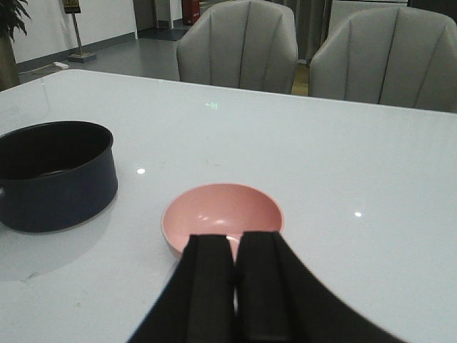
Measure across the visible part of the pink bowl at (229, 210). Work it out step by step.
Real size ≈ 13.3 cm
Edge pixels: (162, 221), (283, 218)
Size in the image = √((283 - 162)² + (221 - 218)²) = 121 px
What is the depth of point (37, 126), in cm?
53.0
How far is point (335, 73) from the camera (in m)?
1.180
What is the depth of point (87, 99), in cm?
87.3
